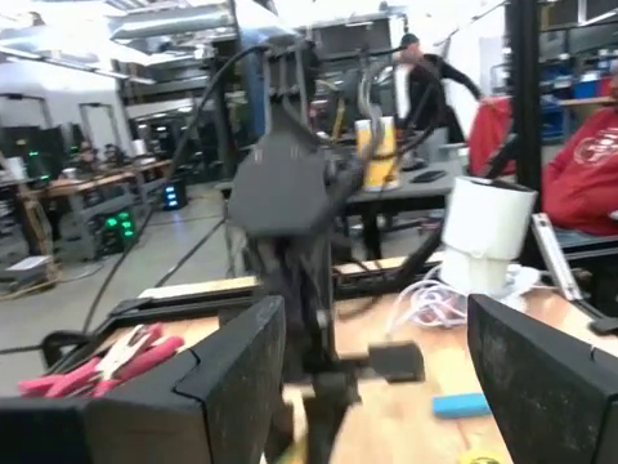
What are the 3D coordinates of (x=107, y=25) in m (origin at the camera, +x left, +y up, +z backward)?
(2.445, 2.517, -5.224)

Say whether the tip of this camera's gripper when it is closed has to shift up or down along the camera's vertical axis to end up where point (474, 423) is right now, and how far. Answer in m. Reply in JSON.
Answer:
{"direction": "down", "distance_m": 0.163}

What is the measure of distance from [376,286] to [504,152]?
30.2cm

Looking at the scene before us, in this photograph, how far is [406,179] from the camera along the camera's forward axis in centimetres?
140.9

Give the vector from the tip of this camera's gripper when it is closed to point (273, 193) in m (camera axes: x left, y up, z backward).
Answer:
(0.039, 0.044, -0.160)

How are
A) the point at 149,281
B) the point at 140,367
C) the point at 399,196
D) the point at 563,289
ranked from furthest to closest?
1. the point at 149,281
2. the point at 399,196
3. the point at 563,289
4. the point at 140,367

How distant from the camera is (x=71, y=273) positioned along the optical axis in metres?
4.474

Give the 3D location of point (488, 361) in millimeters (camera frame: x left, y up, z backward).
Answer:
(-40, -29, -90)

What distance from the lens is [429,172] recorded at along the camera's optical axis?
1.505 m

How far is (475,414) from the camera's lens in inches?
15.61

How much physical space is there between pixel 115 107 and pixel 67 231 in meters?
1.760

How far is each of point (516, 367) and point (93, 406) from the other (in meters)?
0.074

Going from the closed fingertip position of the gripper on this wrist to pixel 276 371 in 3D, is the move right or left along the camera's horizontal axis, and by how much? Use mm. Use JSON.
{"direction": "left", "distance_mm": 24}

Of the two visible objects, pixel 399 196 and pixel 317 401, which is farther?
pixel 399 196

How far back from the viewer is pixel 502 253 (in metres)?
0.536

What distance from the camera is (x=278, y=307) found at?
98 millimetres

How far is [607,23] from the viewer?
442.2cm

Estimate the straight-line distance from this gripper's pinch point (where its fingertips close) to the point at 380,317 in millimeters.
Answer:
539

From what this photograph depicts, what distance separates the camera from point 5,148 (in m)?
4.478

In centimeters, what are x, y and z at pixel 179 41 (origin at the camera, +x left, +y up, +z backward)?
(165.4, 244.2, -547.3)

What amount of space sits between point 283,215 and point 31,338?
343.4 cm

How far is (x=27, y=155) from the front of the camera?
4.618m

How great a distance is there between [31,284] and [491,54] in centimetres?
542.7

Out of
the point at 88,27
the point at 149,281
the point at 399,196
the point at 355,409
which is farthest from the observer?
the point at 88,27

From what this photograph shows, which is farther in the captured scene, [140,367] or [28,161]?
[28,161]

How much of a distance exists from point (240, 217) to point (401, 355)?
0.137m

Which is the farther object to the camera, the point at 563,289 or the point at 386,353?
the point at 563,289
